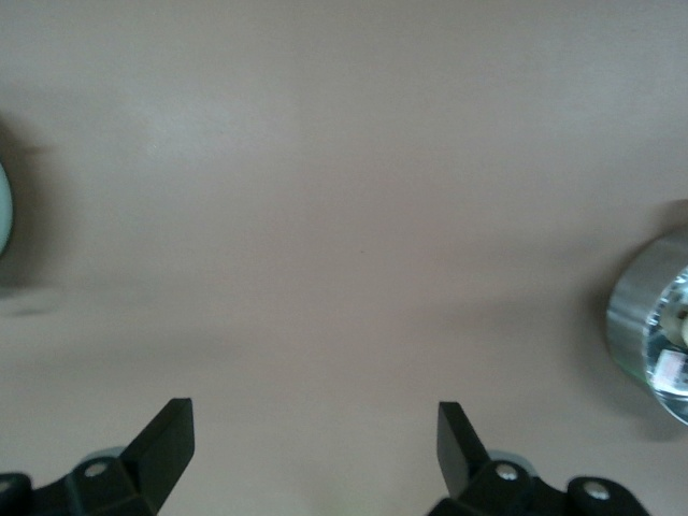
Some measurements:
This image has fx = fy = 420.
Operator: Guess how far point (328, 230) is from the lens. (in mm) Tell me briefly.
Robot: Point (328, 230) lies at roughly 515 mm from the camera.
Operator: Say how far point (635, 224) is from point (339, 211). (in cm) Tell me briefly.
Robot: The 3D distance between point (635, 224) and point (339, 211) comes to 35.7 cm.
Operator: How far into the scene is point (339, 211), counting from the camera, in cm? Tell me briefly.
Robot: From the lens, point (339, 211) is about 51.0 cm away.
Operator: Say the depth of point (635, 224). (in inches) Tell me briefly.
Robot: The range from the camera to point (635, 224) is 19.5 in.
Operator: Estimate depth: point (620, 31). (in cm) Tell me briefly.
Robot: From the lens, point (620, 31) is about 45.2 cm away.
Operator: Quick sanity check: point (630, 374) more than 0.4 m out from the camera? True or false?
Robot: True.
